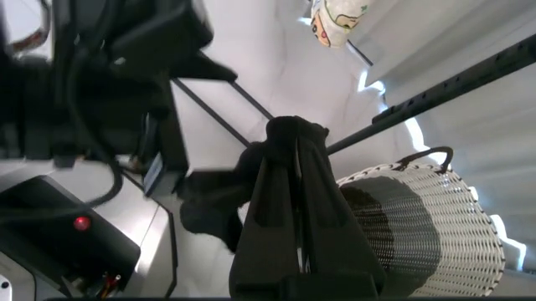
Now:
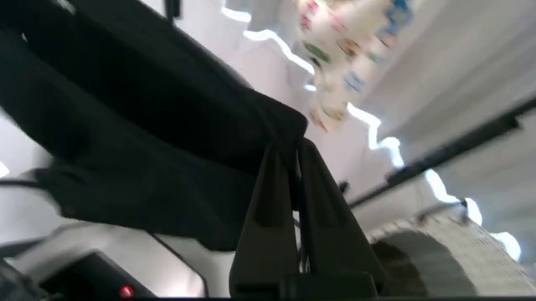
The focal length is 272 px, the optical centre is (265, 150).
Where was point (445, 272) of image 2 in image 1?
[412, 219]
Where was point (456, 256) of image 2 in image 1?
[427, 204]
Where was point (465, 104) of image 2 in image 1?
[460, 54]
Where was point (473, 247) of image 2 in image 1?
[445, 196]
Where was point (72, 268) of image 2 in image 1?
[13, 193]
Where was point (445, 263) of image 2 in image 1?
[414, 211]
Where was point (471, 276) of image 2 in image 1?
[436, 223]
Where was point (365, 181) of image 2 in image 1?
[346, 128]
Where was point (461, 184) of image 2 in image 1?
[437, 139]
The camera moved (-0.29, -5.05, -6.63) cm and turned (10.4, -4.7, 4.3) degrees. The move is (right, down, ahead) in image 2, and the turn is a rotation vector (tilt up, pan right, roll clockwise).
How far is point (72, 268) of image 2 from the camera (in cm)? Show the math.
Match in image 1: (13, 193)
Lens distortion: small
Without the rotation = (13, 193) rotated by (-10.4, 4.7, -4.3) degrees = (46, 259)
Parallax in x = 46 - 72 = -26 px
Pixels from centre = 46 - 265 = -219 px
Depth = (focal length · move right - pixels from centre · move ahead) / parallax = (272 · (-0.29) - (-219) · (-6.63)) / (-26) = (-78.88 - 1451.97) / (-26) = -1530.85 / (-26) = 58.9 cm
